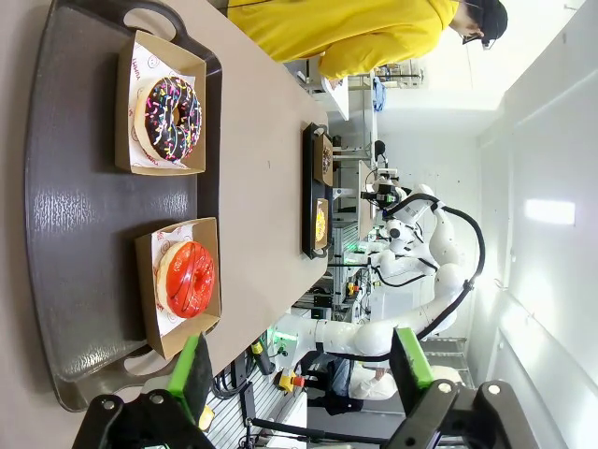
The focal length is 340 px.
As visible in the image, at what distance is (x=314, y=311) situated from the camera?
2779 mm

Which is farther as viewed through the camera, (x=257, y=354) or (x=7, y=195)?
(x=257, y=354)

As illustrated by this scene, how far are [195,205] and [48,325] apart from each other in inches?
10.16

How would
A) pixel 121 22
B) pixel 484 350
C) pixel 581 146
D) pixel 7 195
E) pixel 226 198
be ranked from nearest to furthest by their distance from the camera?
pixel 7 195 → pixel 121 22 → pixel 226 198 → pixel 581 146 → pixel 484 350

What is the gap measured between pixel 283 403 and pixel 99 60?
127.5 centimetres

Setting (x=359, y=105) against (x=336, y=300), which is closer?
(x=336, y=300)

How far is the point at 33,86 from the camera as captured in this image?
0.196 meters

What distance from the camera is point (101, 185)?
11.33 inches

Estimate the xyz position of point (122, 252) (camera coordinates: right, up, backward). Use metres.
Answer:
(-0.183, -0.024, -0.319)

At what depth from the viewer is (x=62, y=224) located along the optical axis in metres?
0.245

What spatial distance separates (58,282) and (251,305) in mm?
422

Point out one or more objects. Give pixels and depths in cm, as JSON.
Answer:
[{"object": "red donut", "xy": [187, 279], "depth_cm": 37.1}, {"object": "sprinkled donut", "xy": [167, 117], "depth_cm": 31.7}]

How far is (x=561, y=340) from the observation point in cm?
200.8

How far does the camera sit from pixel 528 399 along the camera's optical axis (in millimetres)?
2302

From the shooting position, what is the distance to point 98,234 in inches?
11.30

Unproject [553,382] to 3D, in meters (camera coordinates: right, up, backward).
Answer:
(2.051, -1.233, -1.963)

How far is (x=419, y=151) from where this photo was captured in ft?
14.940

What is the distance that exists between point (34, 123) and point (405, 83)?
4842 millimetres
